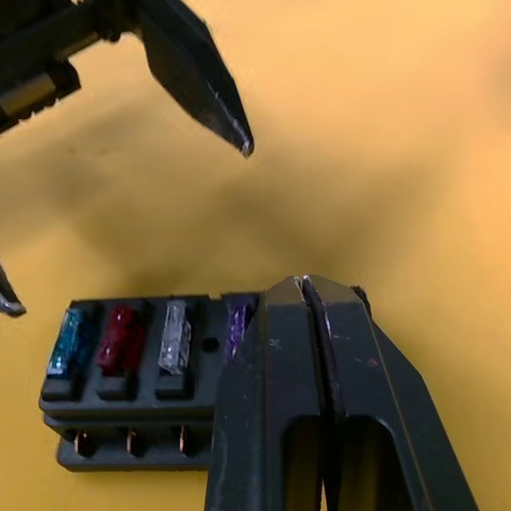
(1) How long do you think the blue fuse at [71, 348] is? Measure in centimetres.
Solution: 2.1 centimetres
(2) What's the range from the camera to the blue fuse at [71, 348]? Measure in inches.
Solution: 4.6 inches
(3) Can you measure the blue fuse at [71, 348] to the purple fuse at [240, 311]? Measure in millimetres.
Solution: 49 millimetres
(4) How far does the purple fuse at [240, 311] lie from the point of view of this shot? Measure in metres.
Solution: 0.123 metres
